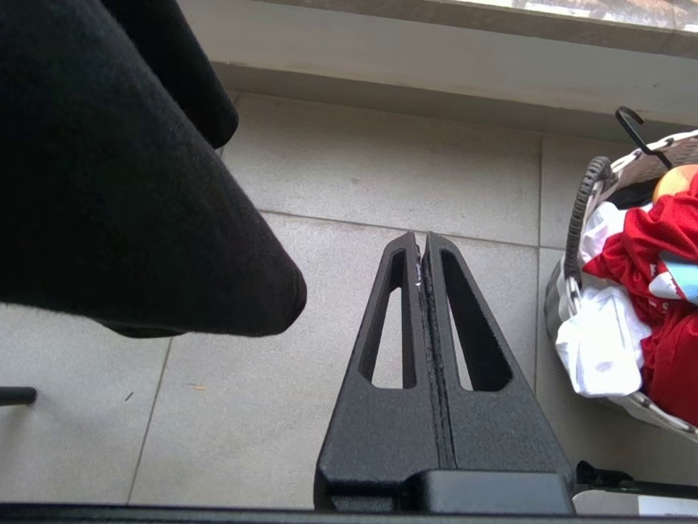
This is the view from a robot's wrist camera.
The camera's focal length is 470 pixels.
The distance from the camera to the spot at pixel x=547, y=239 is 824 mm.
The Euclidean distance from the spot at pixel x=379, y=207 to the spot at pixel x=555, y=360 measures 393 mm.
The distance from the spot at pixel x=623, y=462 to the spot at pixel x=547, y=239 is 378 mm.
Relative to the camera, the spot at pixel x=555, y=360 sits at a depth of 761 mm.
